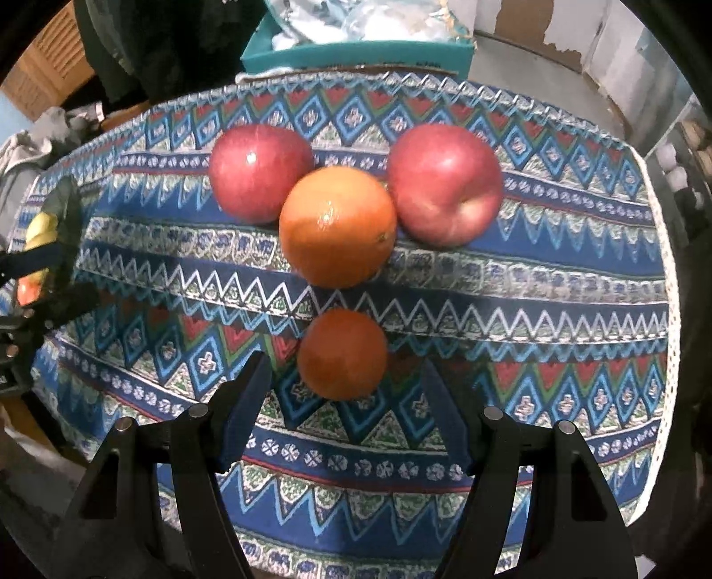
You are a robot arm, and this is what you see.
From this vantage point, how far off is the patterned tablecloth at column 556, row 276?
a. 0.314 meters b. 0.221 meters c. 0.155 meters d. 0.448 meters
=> c
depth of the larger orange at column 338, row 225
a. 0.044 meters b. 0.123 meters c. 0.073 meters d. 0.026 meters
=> b
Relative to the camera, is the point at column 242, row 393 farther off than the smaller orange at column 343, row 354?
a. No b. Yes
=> a
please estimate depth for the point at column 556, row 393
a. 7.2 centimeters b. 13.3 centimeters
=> b
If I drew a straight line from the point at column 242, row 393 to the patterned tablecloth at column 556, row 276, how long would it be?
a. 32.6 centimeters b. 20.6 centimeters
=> b
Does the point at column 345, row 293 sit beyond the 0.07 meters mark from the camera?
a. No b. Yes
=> b
